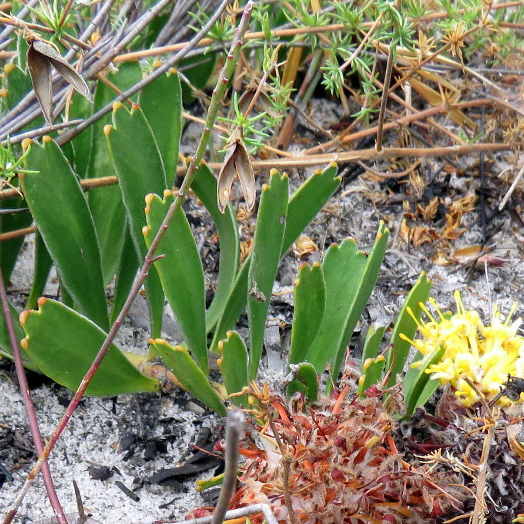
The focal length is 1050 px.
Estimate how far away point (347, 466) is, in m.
0.235
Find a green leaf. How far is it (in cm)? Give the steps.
Position in the image: (137, 186)
Edges: (121, 104), (157, 334)
Apparent size = √((157 − 121)² + (334 − 104)²) = 233 px
Physical size ≈ 6.1 cm
Distance = focal length × physical size / apparent size = 1050 × 6.1 / 233 = 27.5 cm
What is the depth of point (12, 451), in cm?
28.9
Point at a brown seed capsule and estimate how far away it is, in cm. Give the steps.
Position in the image: (42, 74)
Edges: (33, 37), (52, 122)
Apparent size = √((52 − 33)² + (122 − 37)²) = 87 px
Physical size ≈ 1.9 cm
Distance = focal length × physical size / apparent size = 1050 × 1.9 / 87 = 22.9 cm
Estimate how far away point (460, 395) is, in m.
0.247
